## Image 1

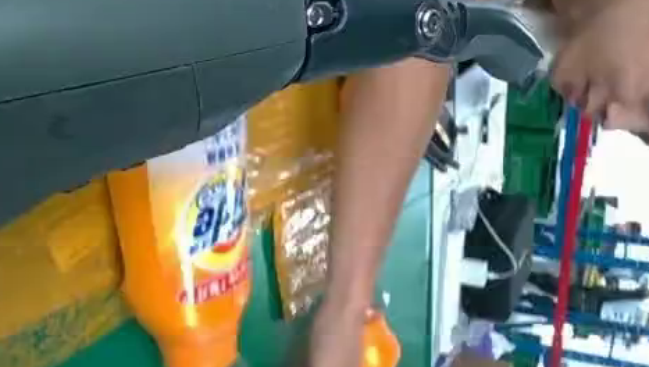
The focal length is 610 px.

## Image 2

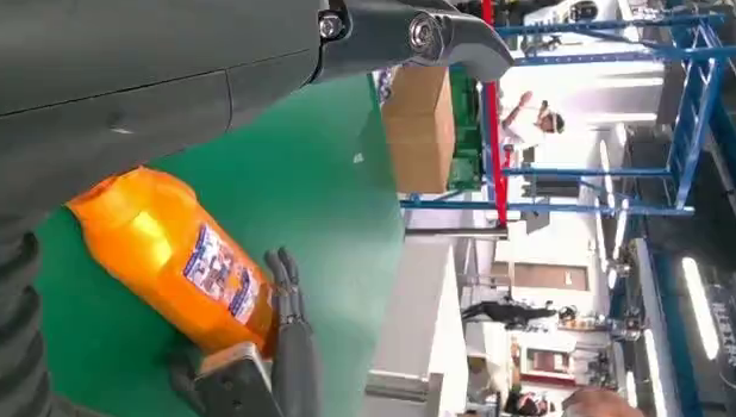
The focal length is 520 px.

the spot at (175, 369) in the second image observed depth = 44.9 cm.
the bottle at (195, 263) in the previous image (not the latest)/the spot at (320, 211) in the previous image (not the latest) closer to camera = The bottle at (195, 263) in the previous image (not the latest).
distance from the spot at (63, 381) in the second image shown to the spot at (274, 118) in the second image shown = 37.4 cm.
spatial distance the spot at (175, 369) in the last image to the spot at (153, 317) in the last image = 4.9 cm.
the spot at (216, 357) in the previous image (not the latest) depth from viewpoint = 38.9 cm.
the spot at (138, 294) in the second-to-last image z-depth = 35.6 cm.
